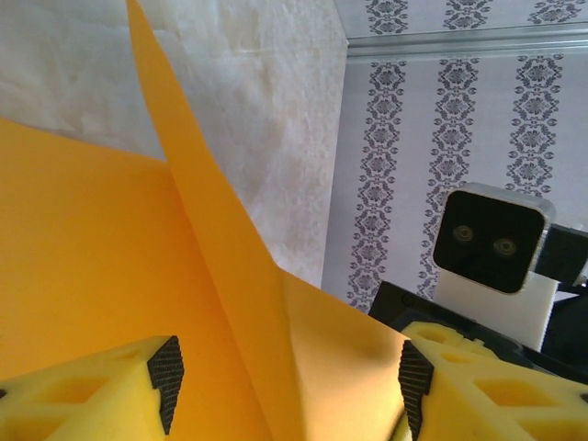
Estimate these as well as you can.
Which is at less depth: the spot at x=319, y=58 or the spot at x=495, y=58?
The spot at x=319, y=58
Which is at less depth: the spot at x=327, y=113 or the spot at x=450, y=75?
The spot at x=327, y=113
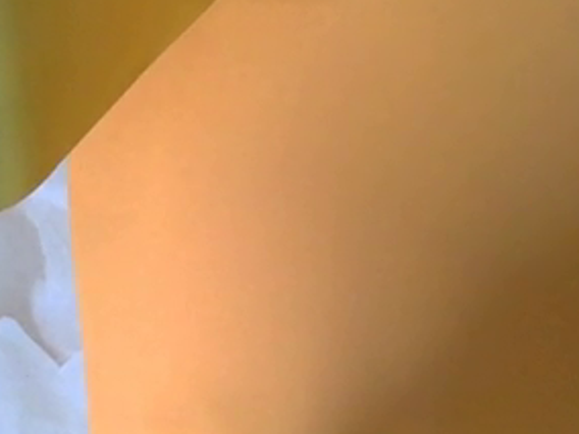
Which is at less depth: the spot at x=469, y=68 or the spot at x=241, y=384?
The spot at x=469, y=68
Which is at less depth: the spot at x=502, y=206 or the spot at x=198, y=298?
The spot at x=502, y=206
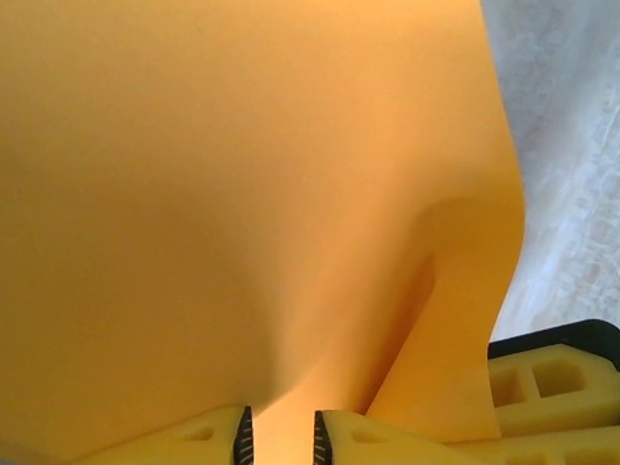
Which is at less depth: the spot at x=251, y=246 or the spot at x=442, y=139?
The spot at x=251, y=246
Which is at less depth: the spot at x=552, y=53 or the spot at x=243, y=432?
The spot at x=243, y=432
